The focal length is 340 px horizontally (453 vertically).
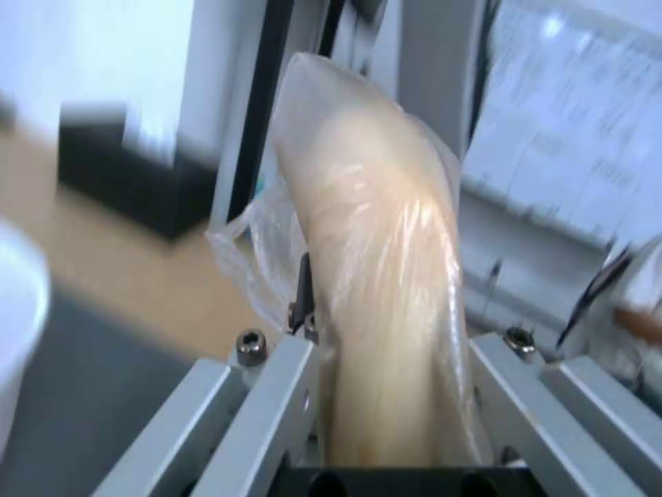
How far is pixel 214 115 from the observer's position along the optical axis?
707 mm

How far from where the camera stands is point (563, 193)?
2.379 m

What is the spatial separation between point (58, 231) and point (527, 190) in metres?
2.651

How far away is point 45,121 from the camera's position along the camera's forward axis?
0.634 m

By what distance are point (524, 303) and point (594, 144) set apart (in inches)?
39.34

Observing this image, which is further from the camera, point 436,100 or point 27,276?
point 436,100

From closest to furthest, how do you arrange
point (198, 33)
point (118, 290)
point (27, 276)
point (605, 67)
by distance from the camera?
1. point (27, 276)
2. point (118, 290)
3. point (198, 33)
4. point (605, 67)

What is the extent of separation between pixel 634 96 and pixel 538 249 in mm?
944

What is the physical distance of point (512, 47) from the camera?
2.214m

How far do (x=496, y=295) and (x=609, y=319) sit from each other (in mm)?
1201

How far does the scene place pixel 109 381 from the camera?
30.0 centimetres

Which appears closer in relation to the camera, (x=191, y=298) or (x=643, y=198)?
(x=191, y=298)

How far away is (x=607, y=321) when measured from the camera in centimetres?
152.7

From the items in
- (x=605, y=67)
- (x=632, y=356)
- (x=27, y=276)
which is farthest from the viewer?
(x=605, y=67)

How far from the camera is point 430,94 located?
5.021 feet

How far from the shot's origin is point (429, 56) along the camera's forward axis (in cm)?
148.6

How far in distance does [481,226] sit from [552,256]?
22.66 inches

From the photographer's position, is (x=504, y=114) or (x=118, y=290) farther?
(x=504, y=114)

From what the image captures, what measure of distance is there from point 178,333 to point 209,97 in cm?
43.0

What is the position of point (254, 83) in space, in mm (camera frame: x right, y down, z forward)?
(-165, -255, 692)

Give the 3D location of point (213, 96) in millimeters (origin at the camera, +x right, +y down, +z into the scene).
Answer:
(-247, -233, 683)

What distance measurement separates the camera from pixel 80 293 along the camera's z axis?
0.361 m

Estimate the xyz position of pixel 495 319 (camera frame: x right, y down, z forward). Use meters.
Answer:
(1.321, 0.437, 2.731)
